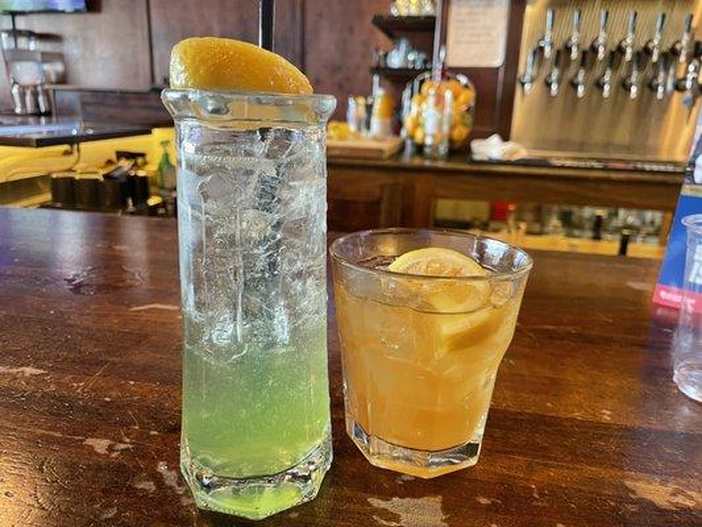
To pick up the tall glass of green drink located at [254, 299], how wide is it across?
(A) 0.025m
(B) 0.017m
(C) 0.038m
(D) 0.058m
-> D
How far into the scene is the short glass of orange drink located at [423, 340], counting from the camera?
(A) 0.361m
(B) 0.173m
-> A
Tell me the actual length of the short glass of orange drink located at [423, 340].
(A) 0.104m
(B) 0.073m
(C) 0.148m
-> A
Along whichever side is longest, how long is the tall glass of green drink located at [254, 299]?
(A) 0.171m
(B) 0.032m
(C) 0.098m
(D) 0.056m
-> A
